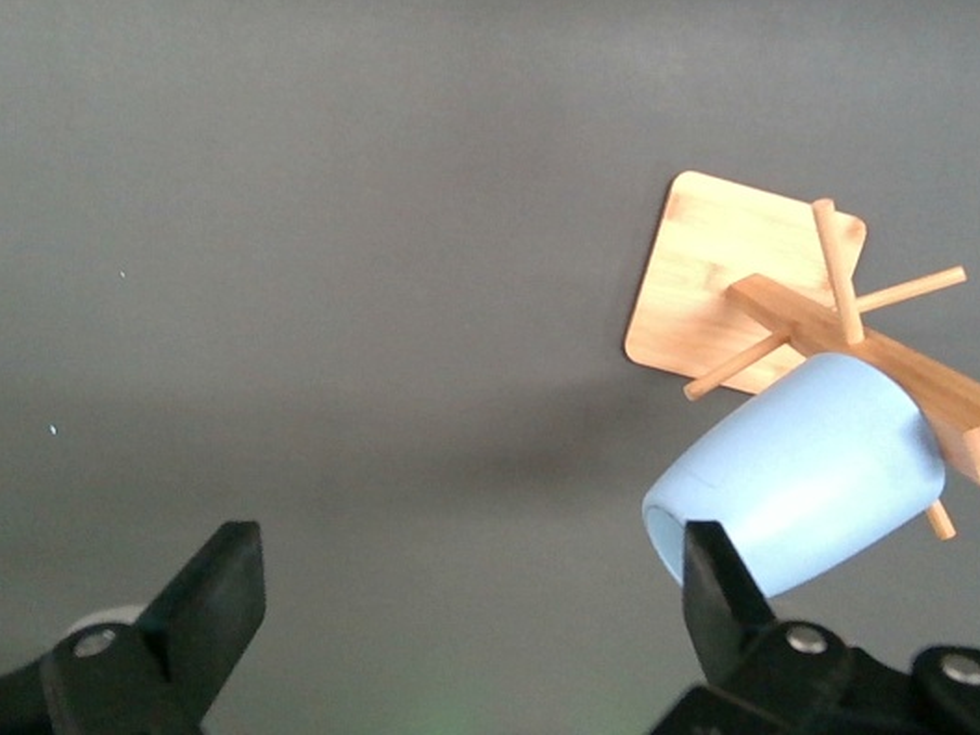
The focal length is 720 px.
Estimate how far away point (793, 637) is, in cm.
10.5
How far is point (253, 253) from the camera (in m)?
0.608
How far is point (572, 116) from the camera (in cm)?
58.6
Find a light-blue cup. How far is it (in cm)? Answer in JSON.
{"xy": [825, 461], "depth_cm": 28.8}
